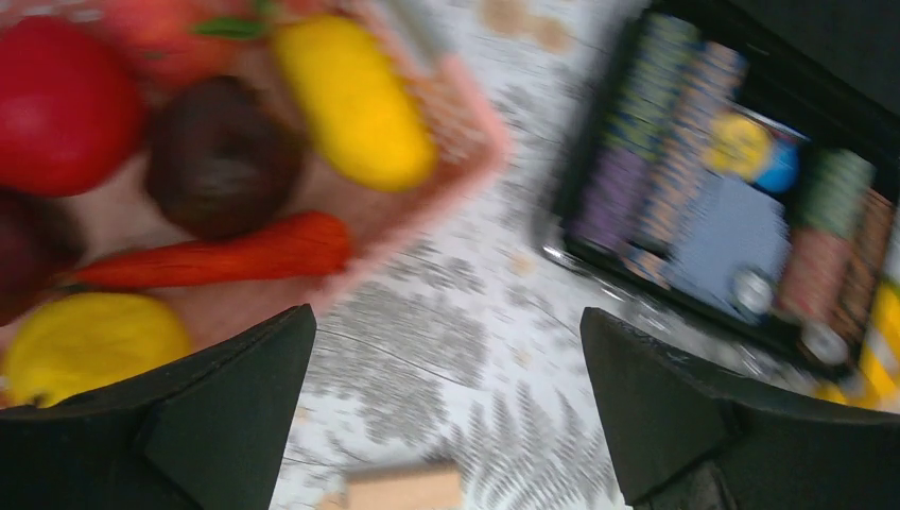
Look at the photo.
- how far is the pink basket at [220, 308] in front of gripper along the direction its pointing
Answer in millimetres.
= 74
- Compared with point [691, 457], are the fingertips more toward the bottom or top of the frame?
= Top.
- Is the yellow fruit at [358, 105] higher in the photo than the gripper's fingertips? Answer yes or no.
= Yes.
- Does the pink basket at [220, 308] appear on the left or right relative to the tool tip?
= left
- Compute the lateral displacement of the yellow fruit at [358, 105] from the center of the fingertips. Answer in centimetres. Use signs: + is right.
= -4.9
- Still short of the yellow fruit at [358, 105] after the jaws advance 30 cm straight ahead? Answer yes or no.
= No.
